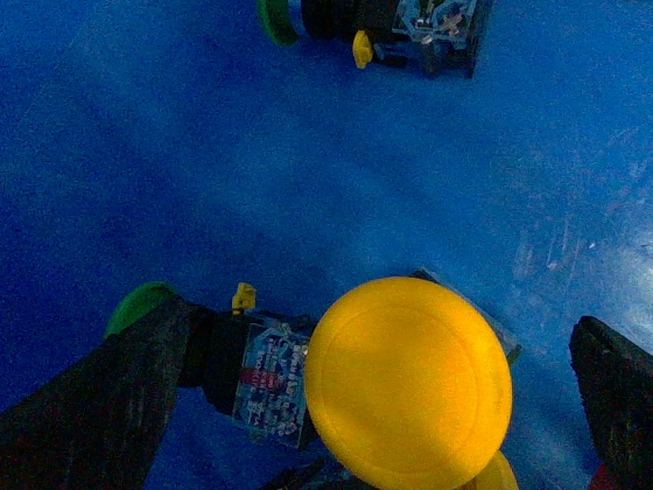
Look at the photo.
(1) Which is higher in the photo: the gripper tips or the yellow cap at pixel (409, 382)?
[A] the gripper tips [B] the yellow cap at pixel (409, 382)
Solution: [A] the gripper tips
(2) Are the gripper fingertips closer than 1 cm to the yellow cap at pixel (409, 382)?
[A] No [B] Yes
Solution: [A] No
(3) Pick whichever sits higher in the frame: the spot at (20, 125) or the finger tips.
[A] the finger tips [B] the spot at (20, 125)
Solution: [B] the spot at (20, 125)
